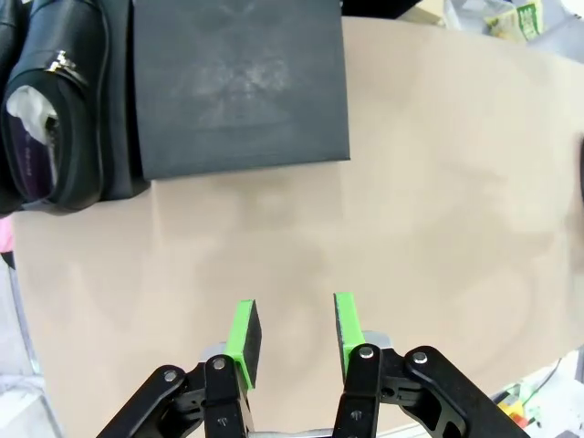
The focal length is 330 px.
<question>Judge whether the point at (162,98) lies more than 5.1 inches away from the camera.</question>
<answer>Yes.</answer>
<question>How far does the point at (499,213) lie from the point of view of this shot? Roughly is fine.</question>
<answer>About 17 inches.</answer>
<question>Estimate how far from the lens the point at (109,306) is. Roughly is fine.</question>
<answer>About 14 inches.</answer>
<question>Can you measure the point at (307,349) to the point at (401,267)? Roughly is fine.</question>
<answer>About 6 inches.</answer>
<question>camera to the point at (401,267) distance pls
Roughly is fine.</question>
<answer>About 16 inches.</answer>
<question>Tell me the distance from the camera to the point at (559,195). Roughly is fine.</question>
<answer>About 18 inches.</answer>
